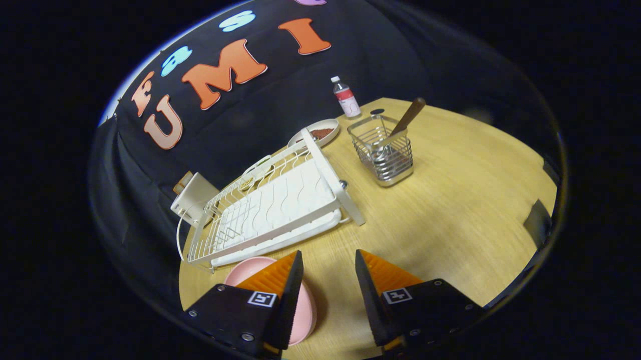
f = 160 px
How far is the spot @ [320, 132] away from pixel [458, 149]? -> 42.0 centimetres
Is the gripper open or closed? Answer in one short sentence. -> The gripper is open.
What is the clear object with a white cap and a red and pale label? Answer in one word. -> Bottle
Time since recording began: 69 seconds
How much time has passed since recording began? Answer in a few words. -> 69 seconds
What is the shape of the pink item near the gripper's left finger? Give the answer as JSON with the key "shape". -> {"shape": "round"}
